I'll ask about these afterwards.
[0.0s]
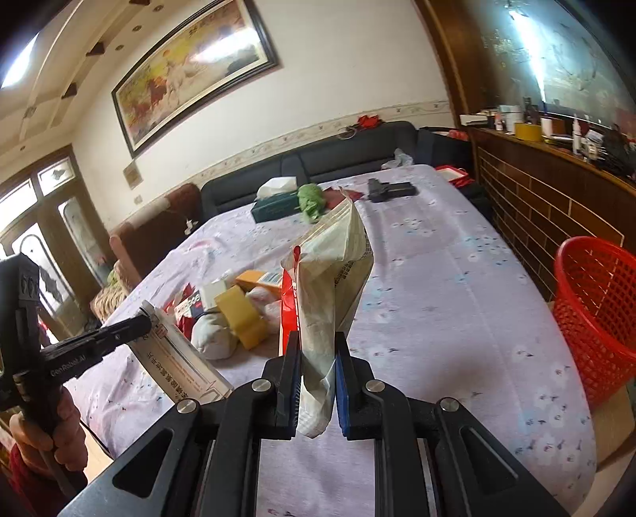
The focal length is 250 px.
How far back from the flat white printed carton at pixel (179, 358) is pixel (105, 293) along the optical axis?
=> roughly 1.90 metres
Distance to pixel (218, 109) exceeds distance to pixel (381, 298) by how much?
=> roughly 1.33 metres
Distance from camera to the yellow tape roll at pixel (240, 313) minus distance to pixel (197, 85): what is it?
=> roughly -1.22 metres
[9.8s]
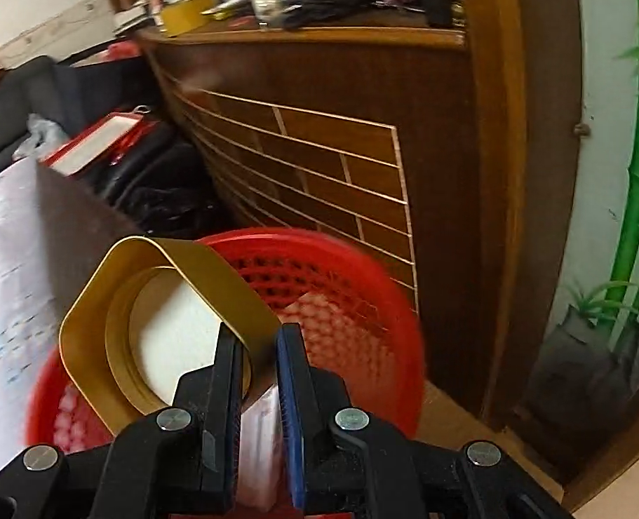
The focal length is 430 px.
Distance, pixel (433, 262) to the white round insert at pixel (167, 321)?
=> roughly 0.45 metres
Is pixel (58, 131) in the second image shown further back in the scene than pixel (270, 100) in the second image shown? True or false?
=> true
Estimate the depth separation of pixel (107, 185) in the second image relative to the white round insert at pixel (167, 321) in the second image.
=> roughly 0.88 metres
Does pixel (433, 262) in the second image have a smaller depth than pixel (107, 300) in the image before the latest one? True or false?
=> true
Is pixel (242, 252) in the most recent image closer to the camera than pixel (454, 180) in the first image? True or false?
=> true
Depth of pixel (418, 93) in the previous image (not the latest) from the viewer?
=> roughly 1.28 metres
